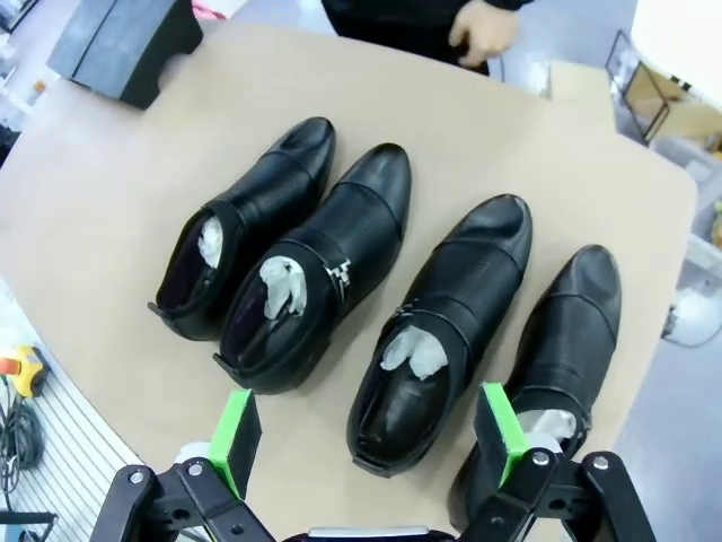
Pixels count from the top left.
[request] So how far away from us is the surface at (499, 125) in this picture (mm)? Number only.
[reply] 416
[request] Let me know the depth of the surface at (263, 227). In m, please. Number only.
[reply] 0.377
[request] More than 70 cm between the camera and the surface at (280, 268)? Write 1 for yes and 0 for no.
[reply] 0
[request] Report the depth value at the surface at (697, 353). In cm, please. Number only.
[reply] 102.6
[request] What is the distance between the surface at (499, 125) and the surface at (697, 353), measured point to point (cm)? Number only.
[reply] 122.4
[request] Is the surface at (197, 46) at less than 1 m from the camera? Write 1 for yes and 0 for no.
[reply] 1
